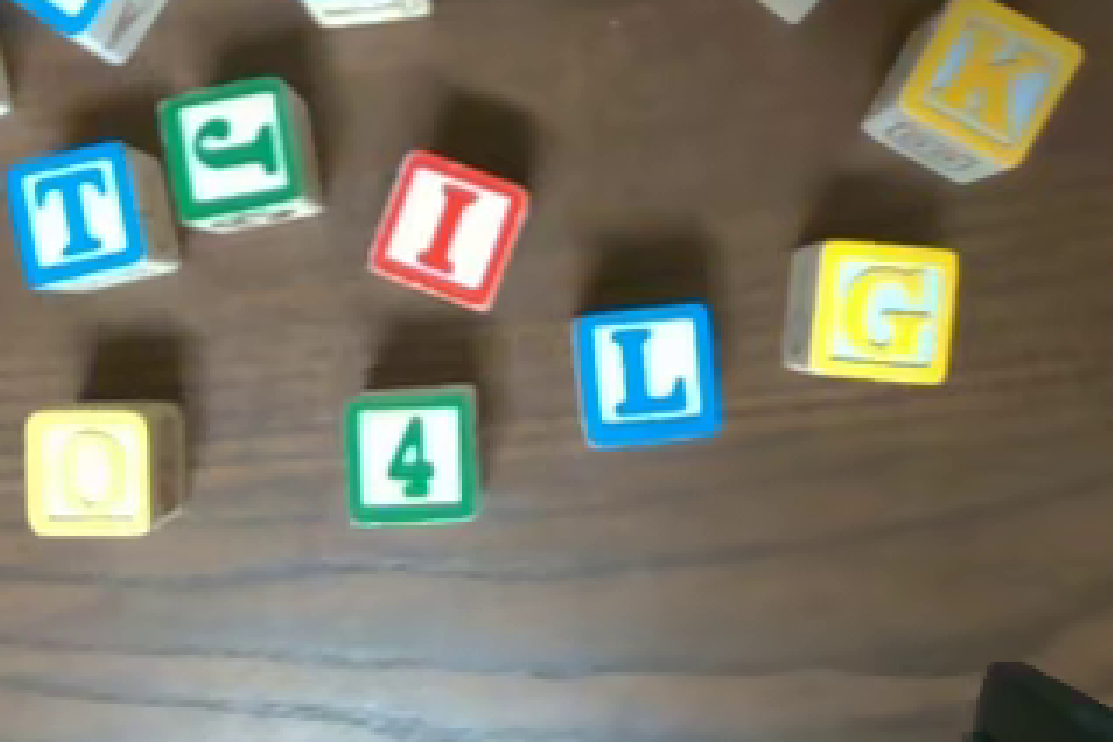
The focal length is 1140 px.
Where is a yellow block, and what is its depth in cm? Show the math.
Location: (873, 292)
Opposite edges: (792, 303), (952, 319)
Size in the image = √((952 − 792)² + (319 − 303)²) = 161 px
True size ≈ 3.5 cm
Depth = focal length × true size ÷ size in the image = 1140 × 3.5 ÷ 161 = 24.8 cm
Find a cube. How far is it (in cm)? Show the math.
Location: (981, 68)
Opposite edges: (904, 49), (1040, 129)
Size in the image = √((1040 − 904)² + (129 − 49)²) = 158 px
True size ≈ 3.4 cm
Depth = focal length × true size ÷ size in the image = 1140 × 3.4 ÷ 158 = 24.5 cm
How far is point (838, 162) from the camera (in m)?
0.285
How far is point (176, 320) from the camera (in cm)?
30.2
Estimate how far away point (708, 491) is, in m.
0.291
